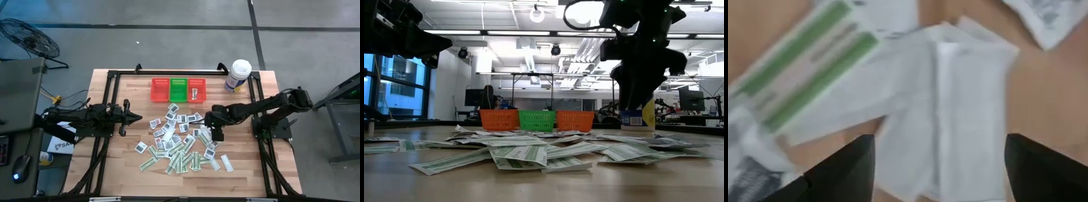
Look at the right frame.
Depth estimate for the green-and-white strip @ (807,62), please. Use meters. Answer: Around 0.157 m.
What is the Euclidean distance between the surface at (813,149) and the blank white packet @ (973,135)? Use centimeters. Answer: Just about 8.1 cm.
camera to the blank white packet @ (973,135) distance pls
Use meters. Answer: About 0.165 m.
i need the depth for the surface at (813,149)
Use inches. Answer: Maybe 6.3 in.
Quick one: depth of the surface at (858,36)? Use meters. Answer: 0.158 m or so.
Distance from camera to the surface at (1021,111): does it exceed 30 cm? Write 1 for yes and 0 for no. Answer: 0
